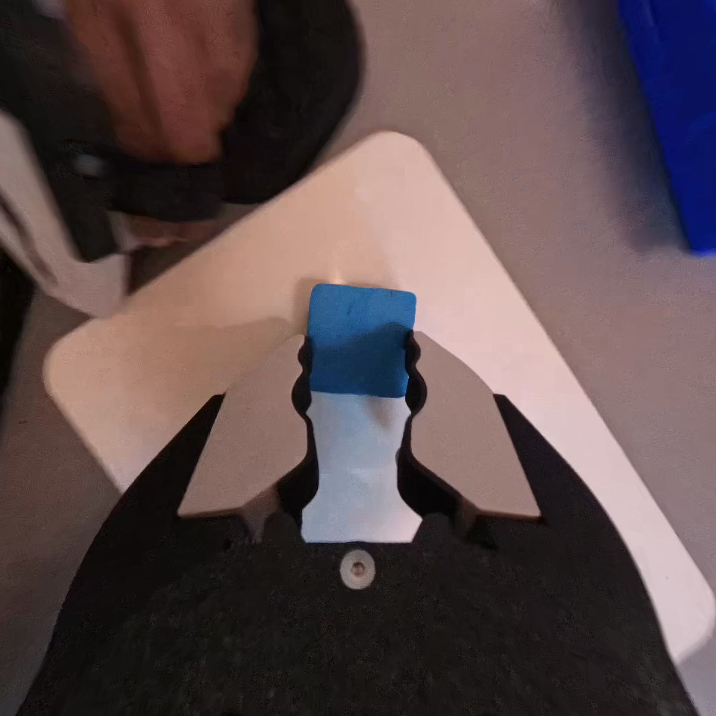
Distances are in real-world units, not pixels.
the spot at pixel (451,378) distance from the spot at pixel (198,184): 4.3 inches
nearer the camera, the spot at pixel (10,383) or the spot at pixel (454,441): The spot at pixel (454,441)
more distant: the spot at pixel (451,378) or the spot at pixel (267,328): The spot at pixel (267,328)
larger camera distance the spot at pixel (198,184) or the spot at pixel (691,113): The spot at pixel (691,113)
